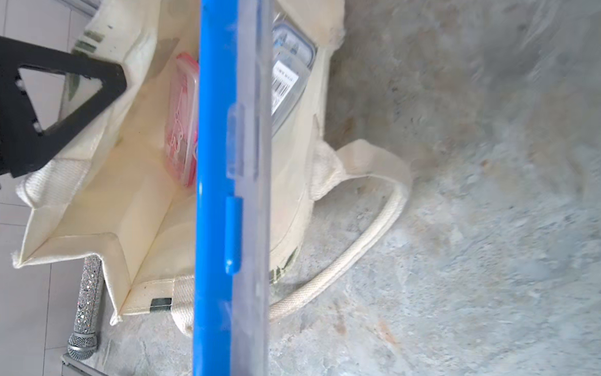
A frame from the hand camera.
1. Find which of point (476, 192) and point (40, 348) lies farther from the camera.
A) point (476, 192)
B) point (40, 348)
B
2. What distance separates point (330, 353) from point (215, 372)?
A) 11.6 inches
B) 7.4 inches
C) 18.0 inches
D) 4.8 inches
A
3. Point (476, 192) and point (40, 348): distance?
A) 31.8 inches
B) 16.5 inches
A
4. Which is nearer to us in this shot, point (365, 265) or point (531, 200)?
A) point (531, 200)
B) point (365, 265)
A
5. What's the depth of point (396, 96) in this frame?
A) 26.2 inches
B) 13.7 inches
B
